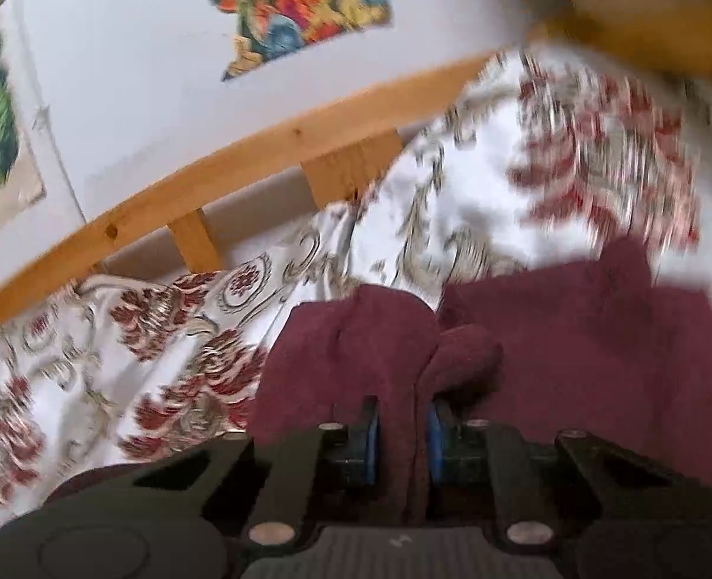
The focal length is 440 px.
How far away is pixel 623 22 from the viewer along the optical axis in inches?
13.44

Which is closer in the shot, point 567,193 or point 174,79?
point 567,193

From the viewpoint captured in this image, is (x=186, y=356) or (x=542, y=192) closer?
(x=542, y=192)

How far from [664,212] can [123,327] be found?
22.46 inches

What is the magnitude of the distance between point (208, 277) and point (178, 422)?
22.6cm

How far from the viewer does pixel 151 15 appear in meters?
0.48

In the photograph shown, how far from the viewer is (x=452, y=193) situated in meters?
0.34

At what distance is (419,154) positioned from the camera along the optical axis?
41.3cm

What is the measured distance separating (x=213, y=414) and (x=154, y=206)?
1.052ft

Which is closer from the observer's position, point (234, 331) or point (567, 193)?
point (567, 193)

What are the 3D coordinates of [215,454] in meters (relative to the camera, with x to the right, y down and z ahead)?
(-0.029, 0.033, 0.081)

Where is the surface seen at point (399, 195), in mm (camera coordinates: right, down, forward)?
(39, -86, 392)

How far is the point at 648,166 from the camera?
24.6 centimetres

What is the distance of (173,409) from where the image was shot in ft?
1.13

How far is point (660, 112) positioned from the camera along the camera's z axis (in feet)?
0.85

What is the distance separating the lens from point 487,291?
219 millimetres

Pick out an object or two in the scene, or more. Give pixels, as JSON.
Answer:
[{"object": "floral bedspread", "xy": [149, 364]}]

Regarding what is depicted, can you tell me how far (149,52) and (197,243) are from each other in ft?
0.94
